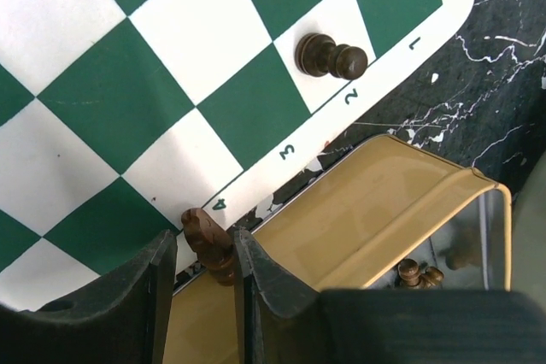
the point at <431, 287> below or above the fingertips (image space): below
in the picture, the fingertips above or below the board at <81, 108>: below
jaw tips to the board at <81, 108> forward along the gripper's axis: 15 millimetres
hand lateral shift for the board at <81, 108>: left 37 millimetres
